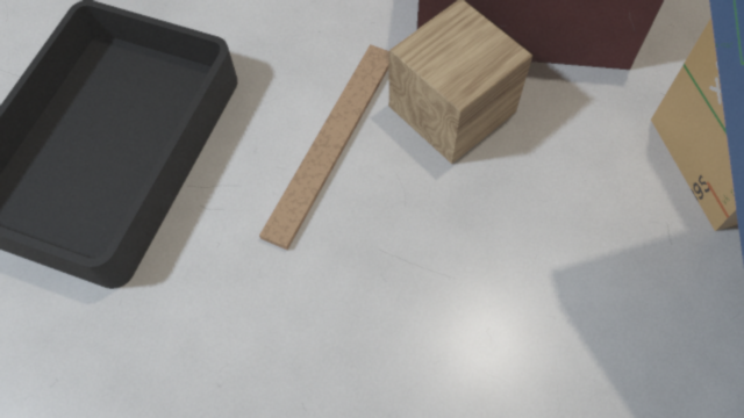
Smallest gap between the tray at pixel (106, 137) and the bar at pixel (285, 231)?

0.035 m

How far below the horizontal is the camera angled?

63°

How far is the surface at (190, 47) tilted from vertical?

0°

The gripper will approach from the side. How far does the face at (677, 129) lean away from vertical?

0°

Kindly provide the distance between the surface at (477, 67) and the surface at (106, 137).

0.137 m

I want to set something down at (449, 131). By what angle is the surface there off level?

90°

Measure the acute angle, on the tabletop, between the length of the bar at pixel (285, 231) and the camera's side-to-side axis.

65°

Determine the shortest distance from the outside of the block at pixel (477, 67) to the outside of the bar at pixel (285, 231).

0.007 m

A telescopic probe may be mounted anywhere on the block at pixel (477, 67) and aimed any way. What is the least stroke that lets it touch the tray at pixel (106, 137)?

0.060 m

